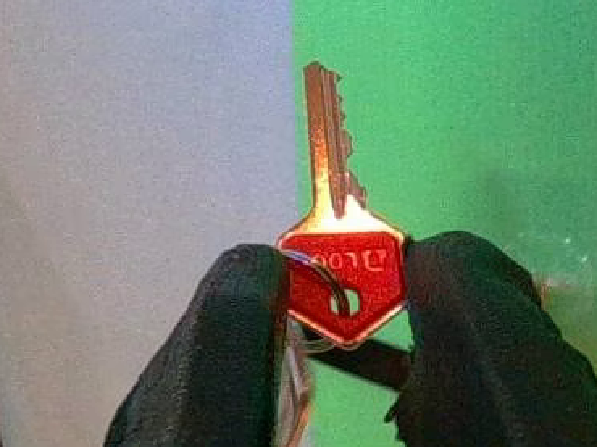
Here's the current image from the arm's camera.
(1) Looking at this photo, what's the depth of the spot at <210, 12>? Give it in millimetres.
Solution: approx. 252 millimetres
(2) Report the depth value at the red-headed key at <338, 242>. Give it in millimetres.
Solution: approx. 109 millimetres
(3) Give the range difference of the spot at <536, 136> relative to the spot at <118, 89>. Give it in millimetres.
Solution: approx. -164 millimetres
